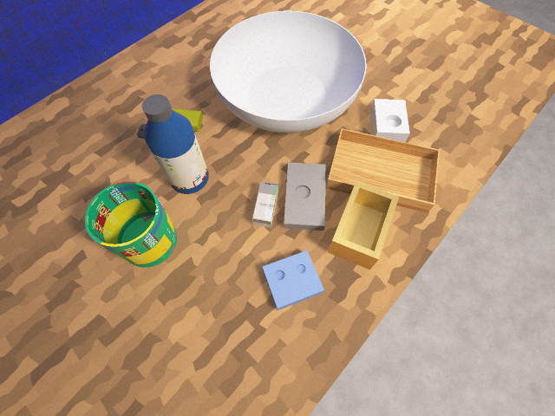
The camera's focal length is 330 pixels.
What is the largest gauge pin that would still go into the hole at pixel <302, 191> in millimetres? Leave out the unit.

22

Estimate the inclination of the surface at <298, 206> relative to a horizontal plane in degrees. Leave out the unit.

0

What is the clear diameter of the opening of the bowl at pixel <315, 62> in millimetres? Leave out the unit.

236

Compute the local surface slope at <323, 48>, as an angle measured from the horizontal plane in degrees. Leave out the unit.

48

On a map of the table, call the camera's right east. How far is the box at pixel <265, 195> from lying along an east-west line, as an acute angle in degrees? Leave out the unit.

80

